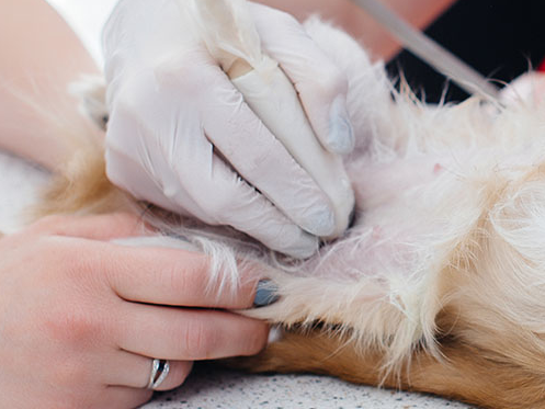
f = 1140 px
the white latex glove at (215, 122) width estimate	9.5 centimetres
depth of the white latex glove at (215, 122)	45.7 centimetres
